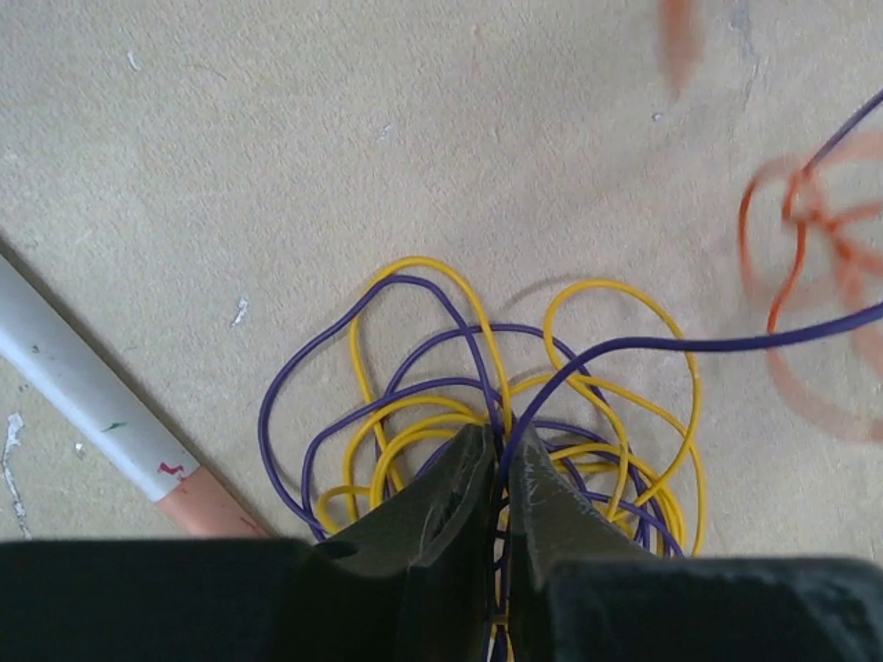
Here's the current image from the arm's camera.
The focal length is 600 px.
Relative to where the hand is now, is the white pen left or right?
left
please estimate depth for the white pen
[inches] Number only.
4.9
